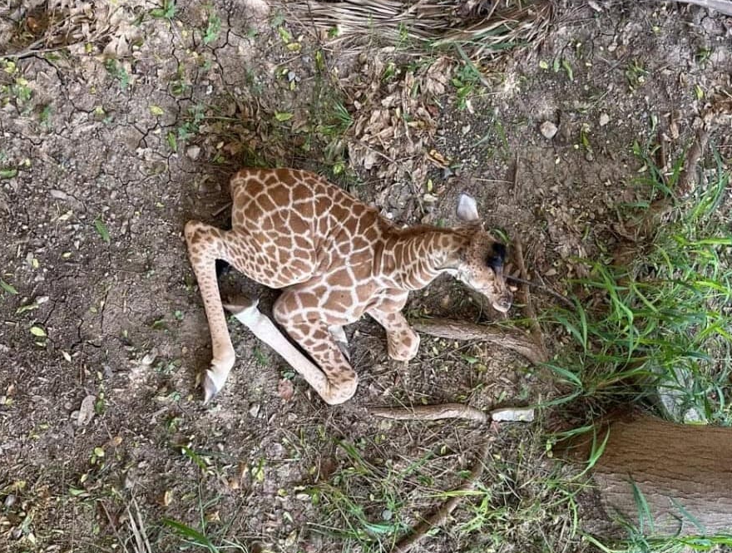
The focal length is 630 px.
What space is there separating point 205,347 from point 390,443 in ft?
3.70

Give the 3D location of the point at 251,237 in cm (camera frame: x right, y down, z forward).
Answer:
(-54, -18, 298)

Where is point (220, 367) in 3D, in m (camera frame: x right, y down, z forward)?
(-0.74, 0.46, 3.22)

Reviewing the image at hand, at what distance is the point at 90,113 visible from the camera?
10.5 ft

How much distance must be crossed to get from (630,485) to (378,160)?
215 centimetres

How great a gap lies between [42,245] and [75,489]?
1206 mm

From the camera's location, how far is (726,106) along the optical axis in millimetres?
3933

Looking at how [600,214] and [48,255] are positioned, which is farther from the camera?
[600,214]

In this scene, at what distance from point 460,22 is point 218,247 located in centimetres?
187

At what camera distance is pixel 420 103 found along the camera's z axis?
141 inches

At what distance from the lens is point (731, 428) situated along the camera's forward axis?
10.3ft

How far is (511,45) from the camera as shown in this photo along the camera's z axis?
3632 mm

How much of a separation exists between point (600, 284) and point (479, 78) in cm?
134

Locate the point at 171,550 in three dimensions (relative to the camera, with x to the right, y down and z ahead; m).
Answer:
(-0.97, 1.37, 3.18)

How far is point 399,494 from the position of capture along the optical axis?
11.3 ft

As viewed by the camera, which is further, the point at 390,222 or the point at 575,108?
the point at 575,108

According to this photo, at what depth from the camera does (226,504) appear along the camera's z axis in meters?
3.28

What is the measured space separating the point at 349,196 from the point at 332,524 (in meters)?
1.73

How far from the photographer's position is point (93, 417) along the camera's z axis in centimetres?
316

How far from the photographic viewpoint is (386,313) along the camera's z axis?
3.23 metres
